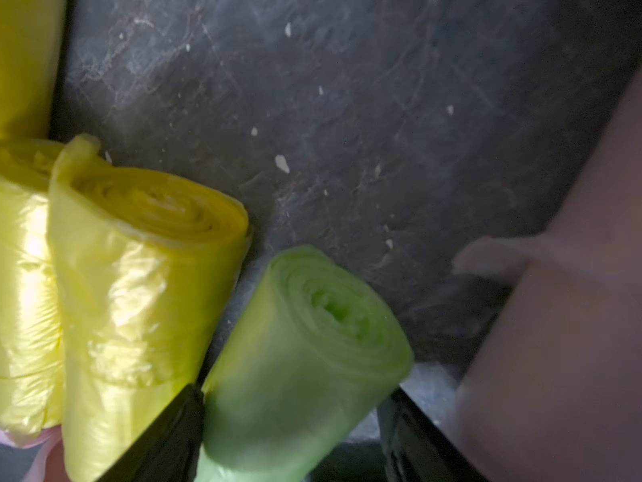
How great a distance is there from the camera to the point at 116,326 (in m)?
0.073

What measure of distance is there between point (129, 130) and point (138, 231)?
69 mm

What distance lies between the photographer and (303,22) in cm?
8.3

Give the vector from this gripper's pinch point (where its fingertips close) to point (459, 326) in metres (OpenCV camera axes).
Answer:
(0.057, -0.022, 0.007)

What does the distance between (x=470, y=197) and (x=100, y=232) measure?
10.5 cm

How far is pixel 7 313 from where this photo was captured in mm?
95

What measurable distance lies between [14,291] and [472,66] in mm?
169

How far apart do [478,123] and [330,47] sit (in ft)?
0.160

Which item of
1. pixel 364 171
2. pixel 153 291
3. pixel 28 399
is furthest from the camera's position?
pixel 28 399

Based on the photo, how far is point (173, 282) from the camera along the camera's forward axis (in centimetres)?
7.1

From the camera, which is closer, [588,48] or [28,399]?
[588,48]

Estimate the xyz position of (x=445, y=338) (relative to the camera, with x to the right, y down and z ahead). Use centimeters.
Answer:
(4.5, 3.3, 10.4)

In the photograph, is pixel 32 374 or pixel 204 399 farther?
pixel 32 374

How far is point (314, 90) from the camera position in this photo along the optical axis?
0.088 metres

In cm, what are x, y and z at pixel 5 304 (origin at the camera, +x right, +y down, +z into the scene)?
(-12.2, 2.3, 9.3)

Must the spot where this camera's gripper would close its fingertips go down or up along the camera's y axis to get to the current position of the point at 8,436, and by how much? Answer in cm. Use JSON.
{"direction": "down", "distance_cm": 4.8}

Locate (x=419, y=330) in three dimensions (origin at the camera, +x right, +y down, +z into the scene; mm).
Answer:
(36, 31, 106)

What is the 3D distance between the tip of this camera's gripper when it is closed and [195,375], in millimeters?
45

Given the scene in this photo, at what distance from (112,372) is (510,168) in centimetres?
13.5

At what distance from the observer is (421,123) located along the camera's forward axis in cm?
8.5

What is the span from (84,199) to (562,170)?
0.420 ft

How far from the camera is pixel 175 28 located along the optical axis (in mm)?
92

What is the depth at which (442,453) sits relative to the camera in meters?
0.065

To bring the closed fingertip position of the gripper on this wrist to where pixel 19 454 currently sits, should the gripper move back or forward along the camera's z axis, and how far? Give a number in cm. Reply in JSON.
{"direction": "forward", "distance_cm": 15.3}

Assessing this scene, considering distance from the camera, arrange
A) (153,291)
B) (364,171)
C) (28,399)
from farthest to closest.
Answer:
(28,399)
(364,171)
(153,291)

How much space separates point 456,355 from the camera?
0.345 feet

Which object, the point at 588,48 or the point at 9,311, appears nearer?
the point at 588,48
